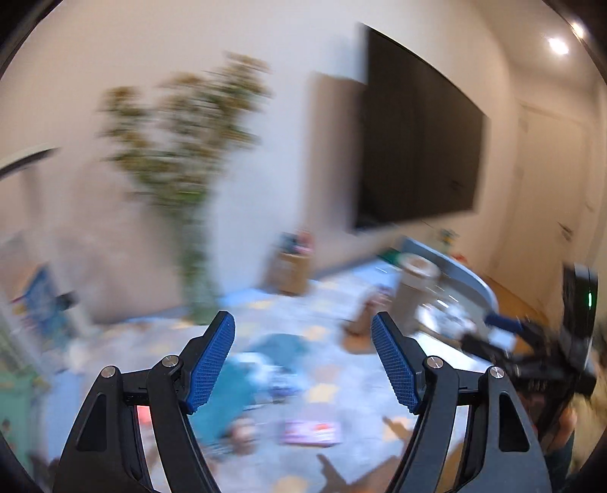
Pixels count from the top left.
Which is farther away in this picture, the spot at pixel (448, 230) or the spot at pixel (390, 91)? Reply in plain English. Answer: the spot at pixel (448, 230)
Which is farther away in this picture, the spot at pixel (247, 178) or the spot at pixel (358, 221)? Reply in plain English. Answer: the spot at pixel (358, 221)
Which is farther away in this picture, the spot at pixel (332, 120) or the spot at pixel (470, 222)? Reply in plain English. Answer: the spot at pixel (470, 222)
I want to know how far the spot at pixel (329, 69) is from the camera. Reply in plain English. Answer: The depth is 17.2 inches.
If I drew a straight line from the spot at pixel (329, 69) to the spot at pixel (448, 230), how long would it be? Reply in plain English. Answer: They're about 38.8 inches apart.
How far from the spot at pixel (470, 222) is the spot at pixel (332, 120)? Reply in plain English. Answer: Approximately 48.2 inches.
